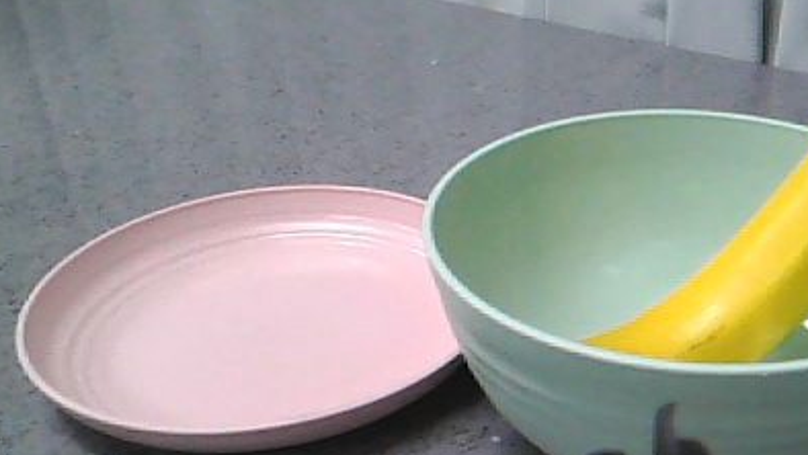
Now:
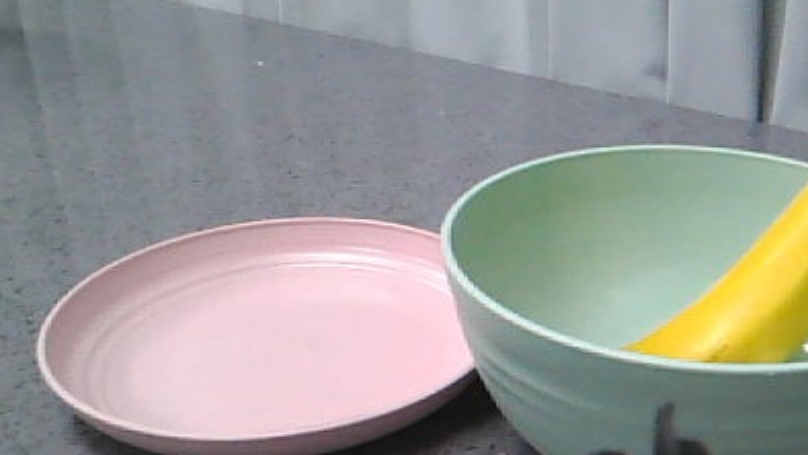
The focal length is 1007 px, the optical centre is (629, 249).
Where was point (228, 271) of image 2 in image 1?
[214, 242]
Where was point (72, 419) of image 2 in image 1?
[55, 408]
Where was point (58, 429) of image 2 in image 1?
[42, 418]
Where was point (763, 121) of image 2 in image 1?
[767, 63]
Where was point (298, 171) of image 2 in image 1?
[287, 128]
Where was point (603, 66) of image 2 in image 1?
[601, 7]
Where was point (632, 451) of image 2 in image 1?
[631, 450]
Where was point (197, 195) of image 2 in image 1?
[183, 157]
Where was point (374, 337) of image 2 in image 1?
[364, 311]
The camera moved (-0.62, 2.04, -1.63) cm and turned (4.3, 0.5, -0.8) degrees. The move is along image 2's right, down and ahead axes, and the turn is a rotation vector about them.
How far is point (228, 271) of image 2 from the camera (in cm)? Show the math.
In image 1: (214, 242)
Lens distortion: small
Without the rotation = (214, 242) rotated by (-4.3, -0.5, 0.8) degrees = (202, 312)
Parallax in y = 312 − 271 = 41 px
Pixels from centre = 312 − 249 = 63 px
Depth = (focal length × move down − pixels from centre × move ahead) / parallax = (1007 × 2.04 − 63 × (-1.63)) / 41 = (2054.28 − (-102.69)) / 41 = 2156.97 / 41 = 52.6 cm
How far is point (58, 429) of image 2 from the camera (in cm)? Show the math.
In image 1: (42, 418)
Lens distortion: small
Without the rotation = (42, 418) rotated by (-4.3, -0.5, 0.8) degrees = (18, 489)
Parallax in y = 489 − 429 = 60 px
Pixels from centre = 489 − 249 = 240 px
Depth = (focal length × move down − pixels from centre × move ahead) / parallax = (1007 × 2.04 − 240 × (-1.63)) / 60 = (2054.28 − (-391.2)) / 60 = 2445.48 / 60 = 40.8 cm
